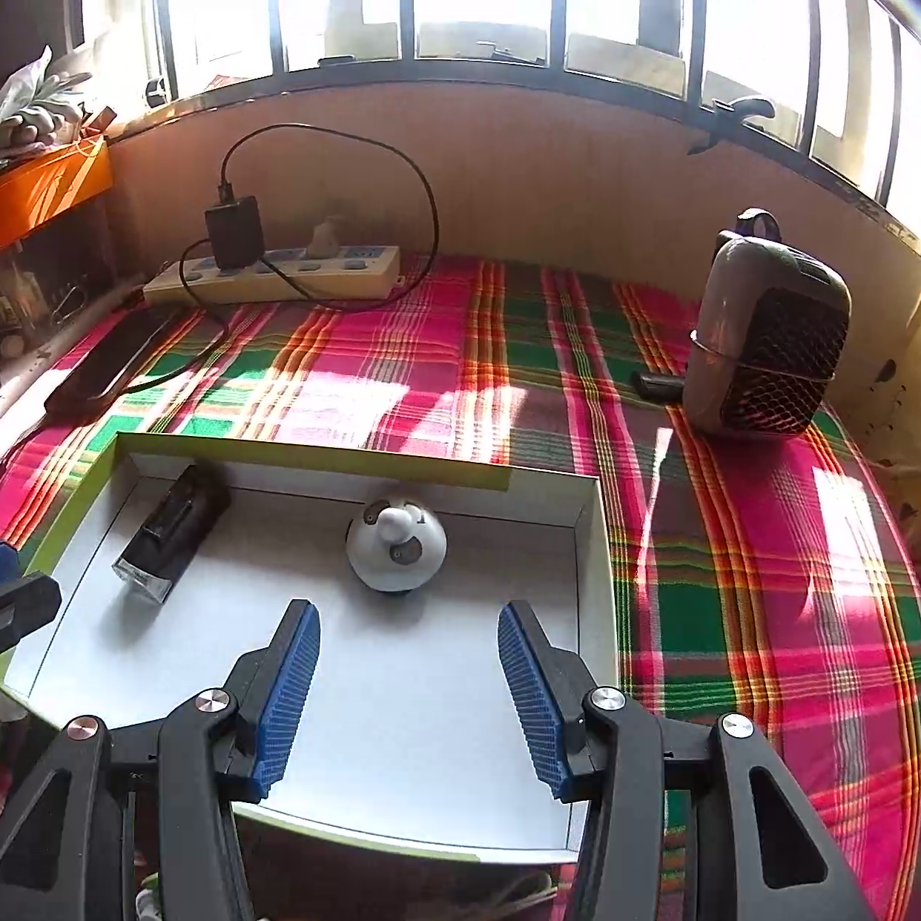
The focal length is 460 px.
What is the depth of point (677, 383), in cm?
27.5
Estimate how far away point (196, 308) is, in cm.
37.7
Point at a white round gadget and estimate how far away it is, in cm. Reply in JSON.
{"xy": [397, 543], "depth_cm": 17.9}
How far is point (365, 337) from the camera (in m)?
0.32
